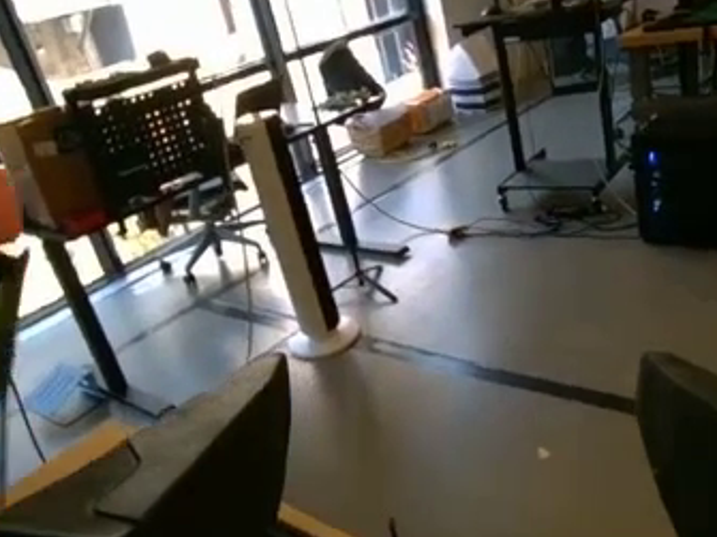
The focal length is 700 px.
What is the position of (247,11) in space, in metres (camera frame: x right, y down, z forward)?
(-0.692, -1.619, 4.425)

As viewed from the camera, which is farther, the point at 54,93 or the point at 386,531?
the point at 54,93

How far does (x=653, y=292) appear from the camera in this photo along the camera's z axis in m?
2.53

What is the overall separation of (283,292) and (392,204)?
1.03 meters

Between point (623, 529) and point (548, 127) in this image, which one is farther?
point (548, 127)

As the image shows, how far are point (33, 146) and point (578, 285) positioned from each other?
2009 mm

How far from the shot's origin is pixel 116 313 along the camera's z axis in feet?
11.90

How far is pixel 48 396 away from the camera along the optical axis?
2915 millimetres

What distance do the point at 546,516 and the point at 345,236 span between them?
6.489 feet

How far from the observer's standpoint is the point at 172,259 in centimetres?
401.0

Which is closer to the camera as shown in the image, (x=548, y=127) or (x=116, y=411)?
(x=116, y=411)

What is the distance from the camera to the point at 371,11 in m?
5.09

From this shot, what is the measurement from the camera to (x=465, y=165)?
14.293 ft

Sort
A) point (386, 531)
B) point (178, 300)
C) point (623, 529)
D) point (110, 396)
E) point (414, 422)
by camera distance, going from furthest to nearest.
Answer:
point (178, 300) → point (110, 396) → point (414, 422) → point (386, 531) → point (623, 529)

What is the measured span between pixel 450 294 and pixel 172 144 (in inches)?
49.93

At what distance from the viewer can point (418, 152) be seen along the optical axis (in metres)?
4.85

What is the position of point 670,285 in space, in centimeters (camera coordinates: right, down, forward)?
(118.5, 6.4, 254.7)

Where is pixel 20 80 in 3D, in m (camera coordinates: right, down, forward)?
(-1.661, -0.932, 3.549)

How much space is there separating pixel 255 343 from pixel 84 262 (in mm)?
1450

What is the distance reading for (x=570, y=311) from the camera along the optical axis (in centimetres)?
257.6

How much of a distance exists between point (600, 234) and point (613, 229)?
61 mm

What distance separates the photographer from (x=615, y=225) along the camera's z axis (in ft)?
10.25

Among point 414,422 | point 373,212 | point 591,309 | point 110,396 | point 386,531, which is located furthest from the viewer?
point 373,212
